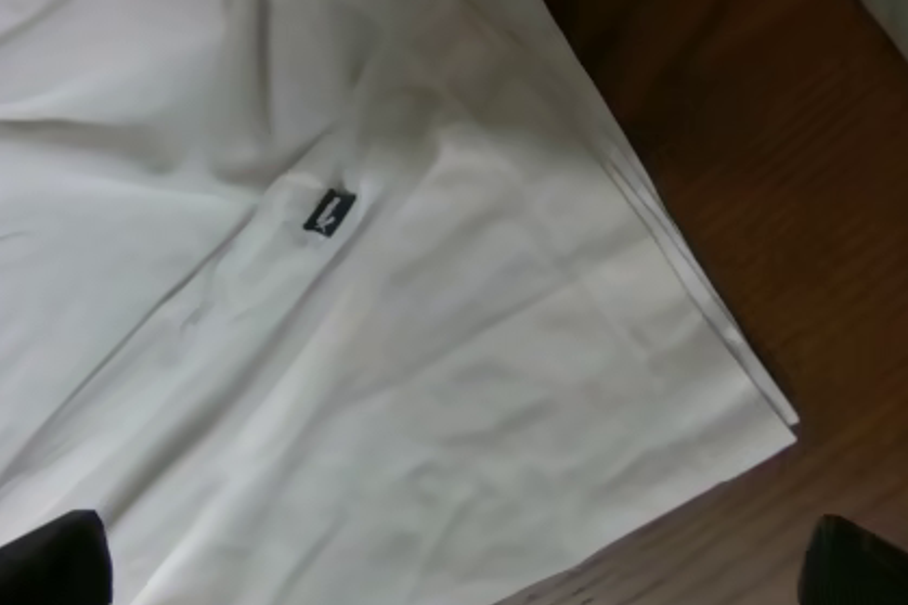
Input: Give the horizontal offset in the image from the fingertips to the small black label.
Output: 4.3 centimeters left
Input: What's the distance between the gripper's fingertips and the white fabric at pixel column 365, row 417?
Output: roughly 15.5 centimeters
Input: Forward gap along the gripper's axis between gripper tips and the small black label?
Output: roughly 16.8 centimeters
